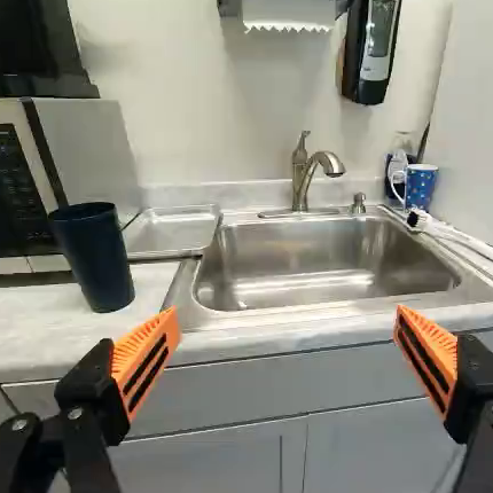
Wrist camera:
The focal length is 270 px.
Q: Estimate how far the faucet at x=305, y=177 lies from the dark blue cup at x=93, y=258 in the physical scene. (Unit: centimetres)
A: 54.7 cm
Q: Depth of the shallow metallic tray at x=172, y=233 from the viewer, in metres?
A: 0.739 m
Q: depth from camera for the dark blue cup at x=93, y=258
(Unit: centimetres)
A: 41.0 cm
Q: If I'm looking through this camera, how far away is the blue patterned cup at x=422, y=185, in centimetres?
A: 81.3 cm
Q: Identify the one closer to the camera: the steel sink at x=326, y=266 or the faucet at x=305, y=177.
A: the faucet
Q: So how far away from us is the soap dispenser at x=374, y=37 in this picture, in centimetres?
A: 69.5 cm
